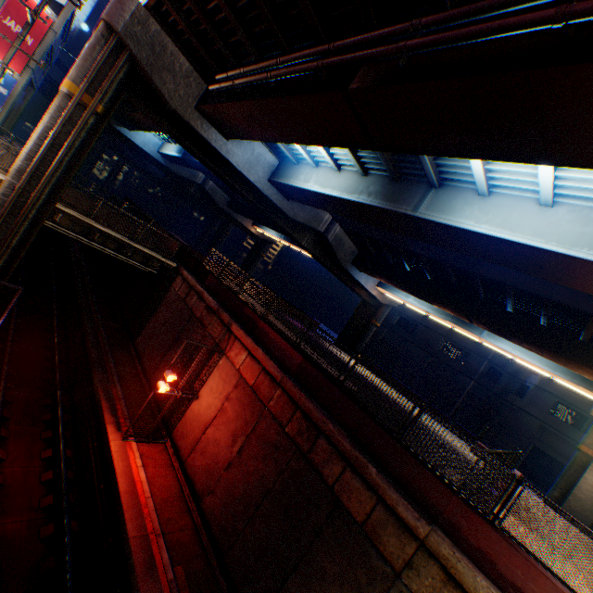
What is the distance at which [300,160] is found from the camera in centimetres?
1697

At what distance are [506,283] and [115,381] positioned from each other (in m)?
20.9

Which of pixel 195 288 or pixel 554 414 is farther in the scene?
pixel 554 414

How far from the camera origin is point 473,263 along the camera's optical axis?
1673 cm

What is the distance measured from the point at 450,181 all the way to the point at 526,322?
453 inches

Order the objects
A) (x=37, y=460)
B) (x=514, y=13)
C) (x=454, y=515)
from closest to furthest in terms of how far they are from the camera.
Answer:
(x=514, y=13) < (x=454, y=515) < (x=37, y=460)

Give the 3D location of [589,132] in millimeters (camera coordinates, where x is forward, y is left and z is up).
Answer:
(4793, -4741, 2644)

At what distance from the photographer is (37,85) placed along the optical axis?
28.5 m

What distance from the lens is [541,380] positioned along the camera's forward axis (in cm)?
3189

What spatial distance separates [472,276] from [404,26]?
46.5 ft

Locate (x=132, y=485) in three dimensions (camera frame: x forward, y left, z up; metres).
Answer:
(10.74, 5.92, -6.83)

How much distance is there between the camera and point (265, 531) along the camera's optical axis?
9422 millimetres

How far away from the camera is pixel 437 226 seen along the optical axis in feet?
35.3

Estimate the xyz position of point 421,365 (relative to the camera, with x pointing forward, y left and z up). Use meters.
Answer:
(39.72, -16.69, -9.25)

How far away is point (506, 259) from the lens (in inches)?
393

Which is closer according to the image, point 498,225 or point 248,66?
point 498,225

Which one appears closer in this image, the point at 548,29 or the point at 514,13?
the point at 548,29

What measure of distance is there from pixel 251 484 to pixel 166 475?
13.5 feet

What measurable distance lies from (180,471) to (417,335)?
36307mm

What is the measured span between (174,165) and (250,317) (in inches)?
1305

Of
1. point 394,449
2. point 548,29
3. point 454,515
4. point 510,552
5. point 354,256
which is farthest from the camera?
point 354,256

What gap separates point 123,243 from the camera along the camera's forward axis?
17.8 metres

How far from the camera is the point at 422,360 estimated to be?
131 ft
